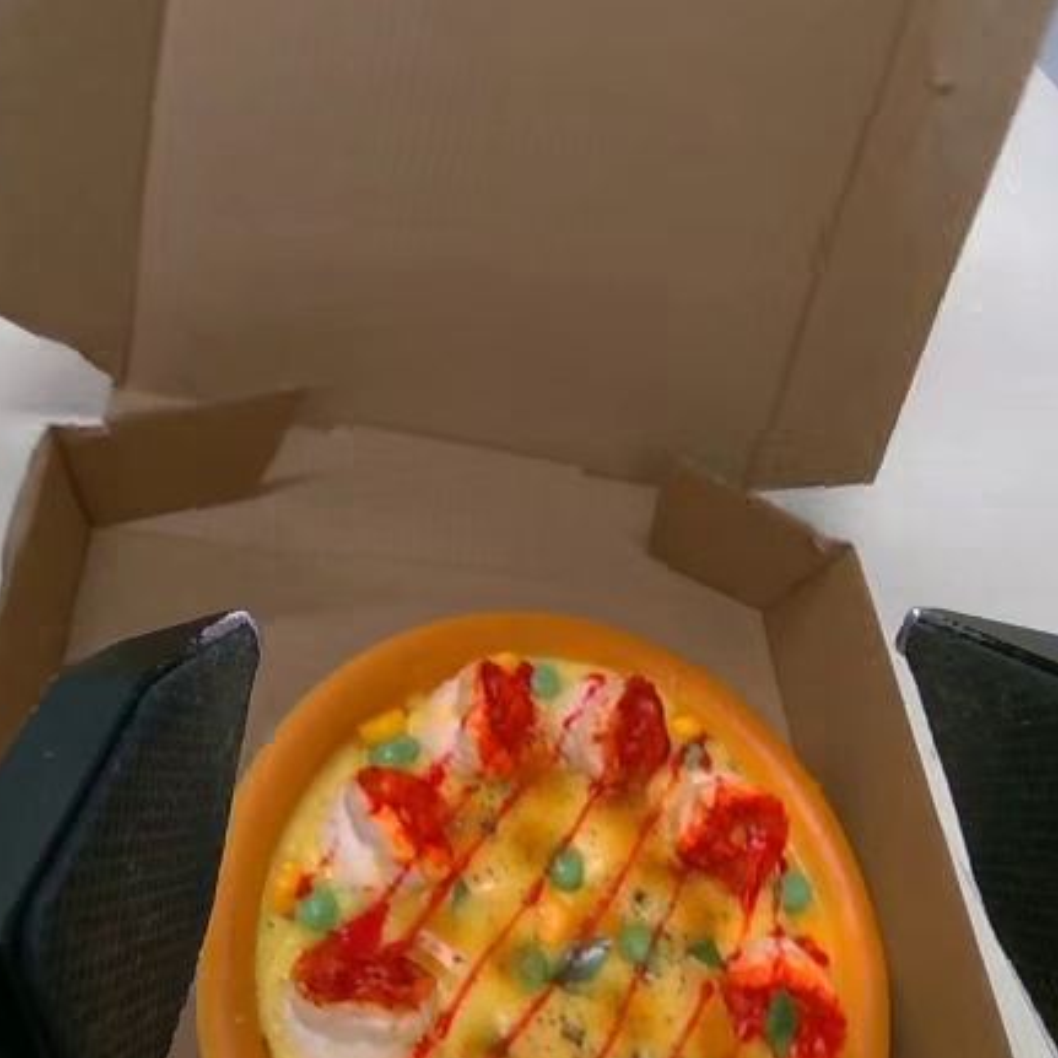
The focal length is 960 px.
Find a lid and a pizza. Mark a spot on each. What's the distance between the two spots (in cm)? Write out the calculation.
Lid: at (600, 214), depth ~ 27.0 cm
Pizza: at (551, 914), depth ~ 22.4 cm
Difference in the image plane ~ 18.1 cm
Depth difference = 27.0 - 22.4 = 4.6 cm
Straight-line distance = sqrt(difference in the image plane**2 + depth difference**2) = sqrt(18.1**2 + 4.6**2) = 18.7 cm
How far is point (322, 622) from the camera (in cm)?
26.6
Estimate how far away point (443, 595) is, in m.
0.282
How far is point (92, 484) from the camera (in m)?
0.248
